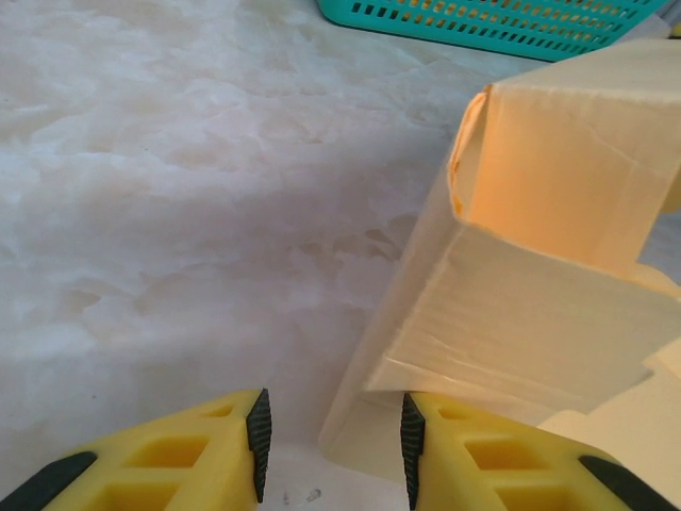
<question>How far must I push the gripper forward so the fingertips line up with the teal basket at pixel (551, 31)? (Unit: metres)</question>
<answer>Roughly 0.342 metres.</answer>
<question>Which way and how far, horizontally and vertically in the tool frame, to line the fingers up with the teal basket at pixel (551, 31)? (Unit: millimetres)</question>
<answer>Right by 186 millimetres, up by 92 millimetres.</answer>
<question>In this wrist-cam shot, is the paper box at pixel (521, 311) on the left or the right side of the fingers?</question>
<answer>Right.</answer>
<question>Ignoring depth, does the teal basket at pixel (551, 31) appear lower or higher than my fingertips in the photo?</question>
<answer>Higher.</answer>
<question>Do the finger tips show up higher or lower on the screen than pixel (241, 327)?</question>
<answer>Lower.</answer>
